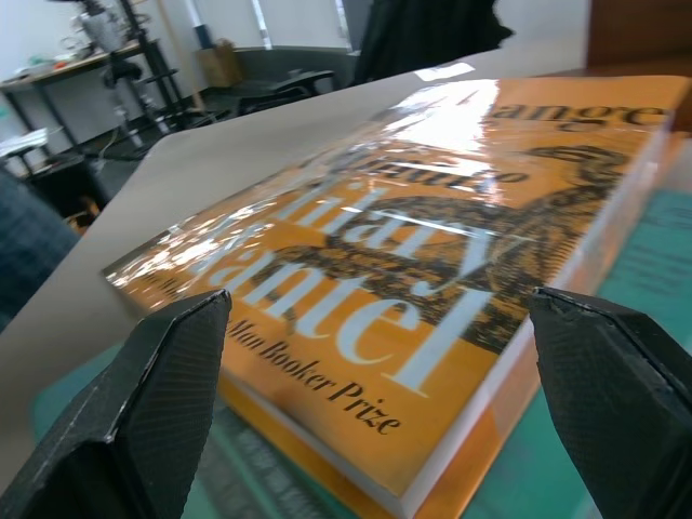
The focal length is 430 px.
* **closest between the spot at pixel <410, 185> and the cover seen at <411, 271>:** The cover seen at <411, 271>
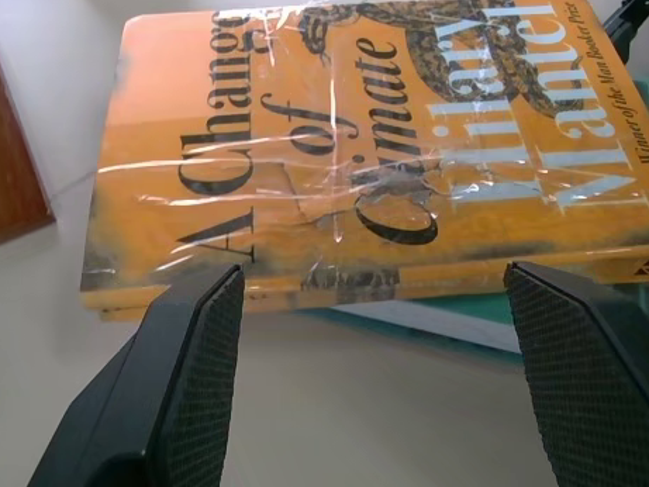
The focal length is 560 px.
* **closest between the spot at pixel <517, 110> and the spot at pixel <591, 255>:** The spot at pixel <591, 255>
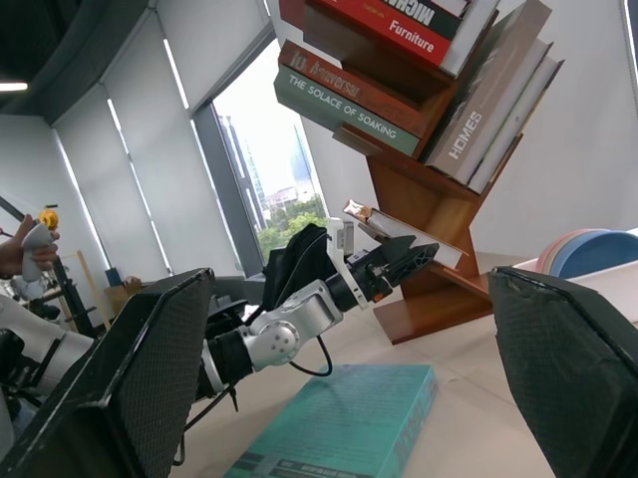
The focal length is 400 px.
* **closest between the spot at pixel <361, 141> and the spot at pixel <520, 359>:** The spot at pixel <520, 359>
